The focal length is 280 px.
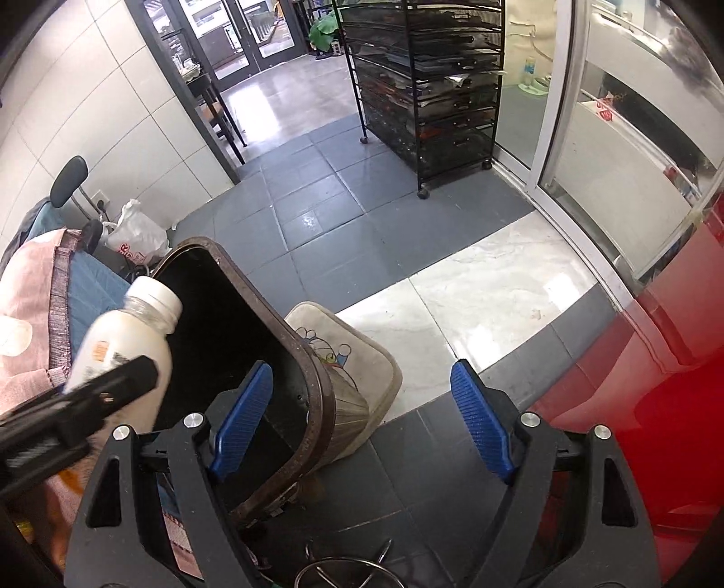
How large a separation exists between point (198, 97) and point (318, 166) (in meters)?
0.95

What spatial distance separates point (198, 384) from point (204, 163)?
109.2 cm

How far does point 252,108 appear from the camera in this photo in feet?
6.78

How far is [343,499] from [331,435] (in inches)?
22.57

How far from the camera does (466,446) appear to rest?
1.894ft

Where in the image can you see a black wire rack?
(435, 91)

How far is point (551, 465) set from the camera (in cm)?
5.1

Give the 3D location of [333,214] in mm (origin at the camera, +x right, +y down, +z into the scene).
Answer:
(-111, -286, 979)

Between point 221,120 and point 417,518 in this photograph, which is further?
point 221,120

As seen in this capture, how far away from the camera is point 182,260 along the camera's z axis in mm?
299

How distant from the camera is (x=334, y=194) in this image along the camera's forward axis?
1.03m

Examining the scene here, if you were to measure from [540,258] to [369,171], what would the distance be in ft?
2.37

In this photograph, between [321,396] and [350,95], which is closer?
[321,396]

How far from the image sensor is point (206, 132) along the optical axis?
919 mm

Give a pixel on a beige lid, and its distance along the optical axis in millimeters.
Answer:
(358, 362), 500 millimeters

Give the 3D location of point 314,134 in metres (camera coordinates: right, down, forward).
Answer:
(-0.262, -0.844, 1.296)

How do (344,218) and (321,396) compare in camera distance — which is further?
(344,218)

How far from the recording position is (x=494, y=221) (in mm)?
841

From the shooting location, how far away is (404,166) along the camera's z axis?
1.03 metres
